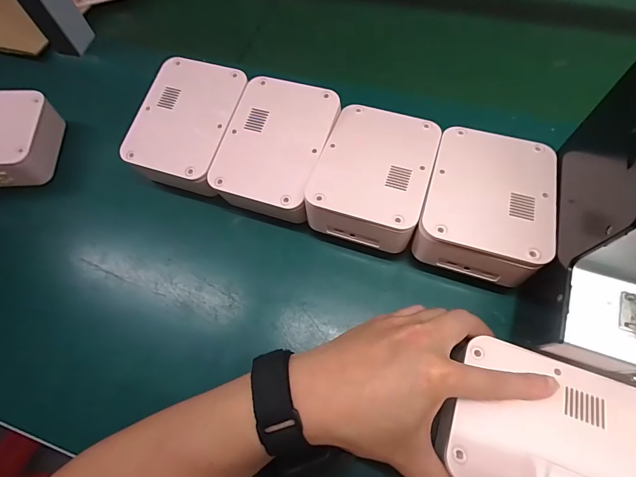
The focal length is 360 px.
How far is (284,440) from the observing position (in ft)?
0.700

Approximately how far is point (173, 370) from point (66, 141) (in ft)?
0.995

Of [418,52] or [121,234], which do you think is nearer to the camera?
[121,234]

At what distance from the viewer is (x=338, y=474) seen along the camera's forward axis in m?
0.268

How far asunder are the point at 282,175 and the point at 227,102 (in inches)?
3.89

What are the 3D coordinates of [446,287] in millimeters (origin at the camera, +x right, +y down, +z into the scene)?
(117, 45, 326)

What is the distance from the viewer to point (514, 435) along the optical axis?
9.03 inches

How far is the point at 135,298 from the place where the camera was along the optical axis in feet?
1.177

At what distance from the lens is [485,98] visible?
46.6cm

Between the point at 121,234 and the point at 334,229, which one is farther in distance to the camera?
the point at 121,234

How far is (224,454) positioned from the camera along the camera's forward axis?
0.716 feet

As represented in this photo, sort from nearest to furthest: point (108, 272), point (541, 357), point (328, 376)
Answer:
point (328, 376)
point (541, 357)
point (108, 272)

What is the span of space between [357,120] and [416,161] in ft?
0.236

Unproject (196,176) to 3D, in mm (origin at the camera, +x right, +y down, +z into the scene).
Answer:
(-115, -59, 338)

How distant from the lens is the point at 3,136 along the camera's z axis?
0.383 metres

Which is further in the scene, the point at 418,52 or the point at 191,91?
the point at 418,52

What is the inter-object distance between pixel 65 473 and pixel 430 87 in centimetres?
52.9

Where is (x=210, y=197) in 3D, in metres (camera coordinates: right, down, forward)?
(-0.114, -0.044, 0.381)

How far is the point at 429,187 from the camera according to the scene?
30.0cm

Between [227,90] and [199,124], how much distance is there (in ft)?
0.147

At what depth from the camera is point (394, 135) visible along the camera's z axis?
1.092 feet

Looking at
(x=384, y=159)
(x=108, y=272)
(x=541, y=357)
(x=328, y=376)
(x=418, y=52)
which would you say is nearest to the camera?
(x=328, y=376)

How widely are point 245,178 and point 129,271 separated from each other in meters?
0.151
